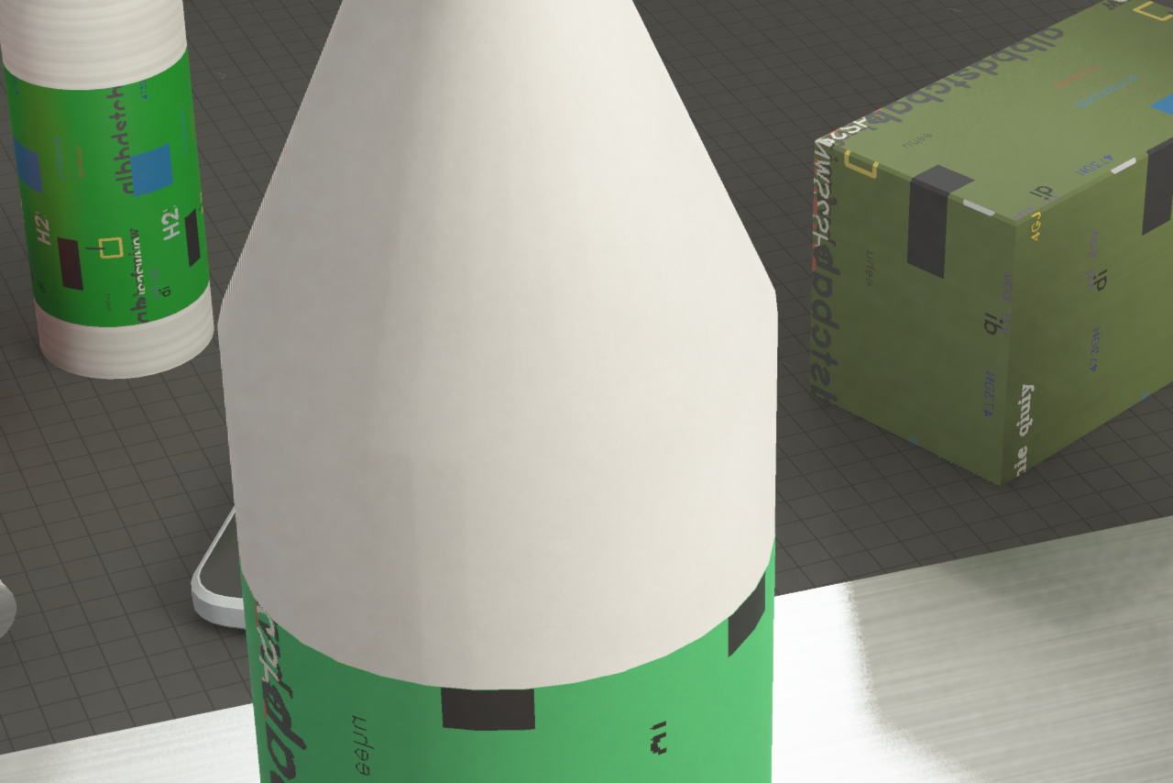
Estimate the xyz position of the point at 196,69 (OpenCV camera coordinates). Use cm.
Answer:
(-11.7, -9.6, 92.1)

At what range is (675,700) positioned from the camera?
41.5cm

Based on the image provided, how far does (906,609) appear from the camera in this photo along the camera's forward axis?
675mm

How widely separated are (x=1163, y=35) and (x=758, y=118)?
155mm

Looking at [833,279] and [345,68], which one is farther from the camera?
[833,279]

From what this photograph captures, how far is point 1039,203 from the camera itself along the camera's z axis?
68.9cm

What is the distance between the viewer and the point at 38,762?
63.5 cm

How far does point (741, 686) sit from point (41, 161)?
1.188ft

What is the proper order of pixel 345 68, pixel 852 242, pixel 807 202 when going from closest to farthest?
pixel 345 68 → pixel 852 242 → pixel 807 202

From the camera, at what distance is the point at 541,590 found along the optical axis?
1.302ft

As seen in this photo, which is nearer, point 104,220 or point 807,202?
point 104,220

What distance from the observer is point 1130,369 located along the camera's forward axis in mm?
740

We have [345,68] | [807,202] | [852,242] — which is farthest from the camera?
[807,202]

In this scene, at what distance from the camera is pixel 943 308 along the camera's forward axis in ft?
2.33

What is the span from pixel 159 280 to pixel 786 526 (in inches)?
6.70

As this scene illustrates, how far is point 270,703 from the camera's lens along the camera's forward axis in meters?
0.43

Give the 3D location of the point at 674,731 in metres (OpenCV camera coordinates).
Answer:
(0.012, 0.046, 0.418)

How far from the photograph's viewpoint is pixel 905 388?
0.73 meters

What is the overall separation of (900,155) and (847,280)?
3.6 cm

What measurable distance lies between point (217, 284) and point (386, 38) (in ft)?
1.42

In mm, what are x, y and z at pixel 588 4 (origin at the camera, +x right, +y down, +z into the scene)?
(0, -48, 384)

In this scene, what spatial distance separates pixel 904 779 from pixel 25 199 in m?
0.27
